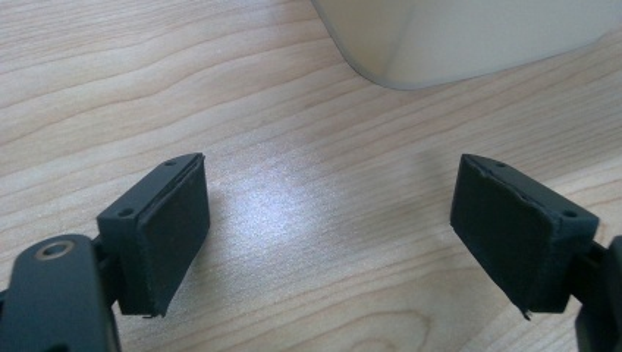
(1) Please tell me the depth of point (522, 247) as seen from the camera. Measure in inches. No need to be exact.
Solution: 3in
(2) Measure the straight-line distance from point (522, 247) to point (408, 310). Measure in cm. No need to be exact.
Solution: 4cm
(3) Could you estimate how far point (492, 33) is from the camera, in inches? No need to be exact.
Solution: 5in
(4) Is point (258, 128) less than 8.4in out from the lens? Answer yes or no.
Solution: yes
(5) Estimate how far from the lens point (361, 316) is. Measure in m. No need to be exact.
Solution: 0.10m
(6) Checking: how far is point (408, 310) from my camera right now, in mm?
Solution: 100mm
